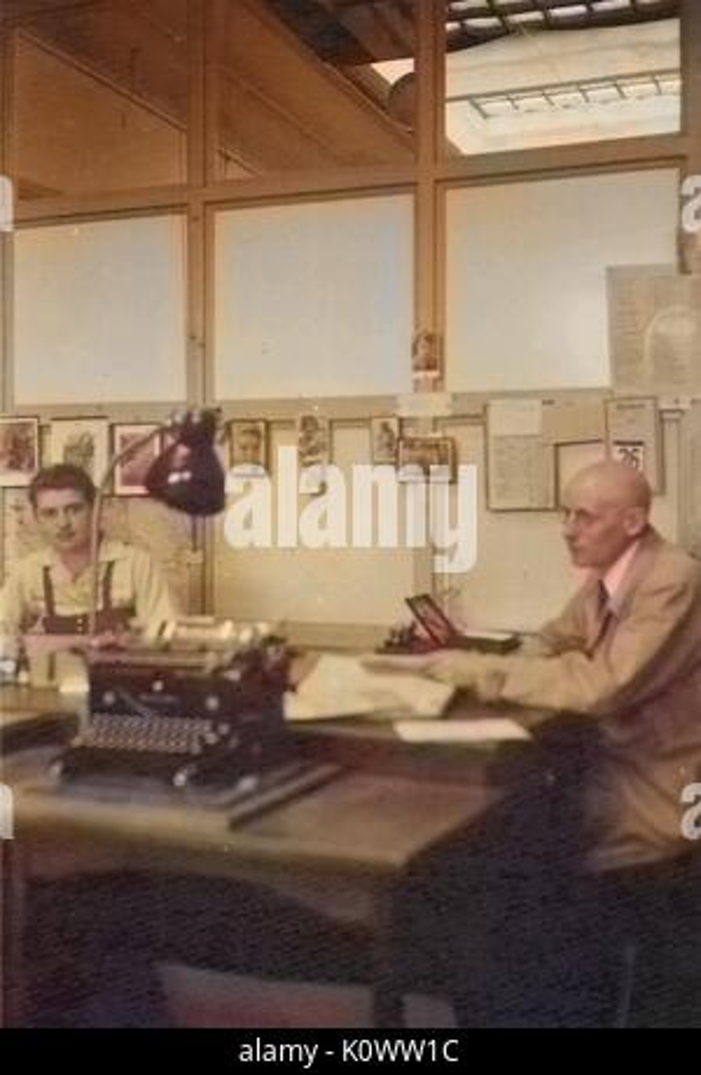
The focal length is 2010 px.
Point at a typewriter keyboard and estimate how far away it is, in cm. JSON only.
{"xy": [153, 734], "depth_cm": 379.8}
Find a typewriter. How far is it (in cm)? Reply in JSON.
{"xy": [185, 711], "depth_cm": 379.4}
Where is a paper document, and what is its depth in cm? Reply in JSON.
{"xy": [363, 692], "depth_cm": 378.1}
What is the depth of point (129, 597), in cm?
392.4
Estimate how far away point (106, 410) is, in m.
3.97
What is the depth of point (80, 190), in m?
4.00
